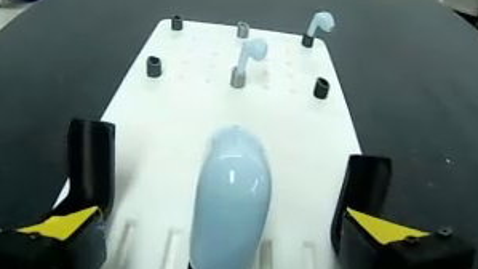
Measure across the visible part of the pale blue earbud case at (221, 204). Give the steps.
Real span ≈ 2.1 cm
Endpoints: (195, 202), (268, 210)
Span in pixels = √((268 − 195)² + (210 − 202)²) = 73 px
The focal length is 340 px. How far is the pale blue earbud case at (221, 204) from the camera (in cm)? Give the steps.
Distance from the camera = focal length × real span ÷ span in pixels = 340 × 2.1 ÷ 73 = 9.8 cm
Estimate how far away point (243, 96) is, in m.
0.228
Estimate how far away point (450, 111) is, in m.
0.256
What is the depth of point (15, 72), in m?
0.241
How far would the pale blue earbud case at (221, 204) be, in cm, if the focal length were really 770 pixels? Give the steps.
Distance from the camera = focal length × real span ÷ span in pixels = 770 × 2.1 ÷ 73 = 22.2 cm
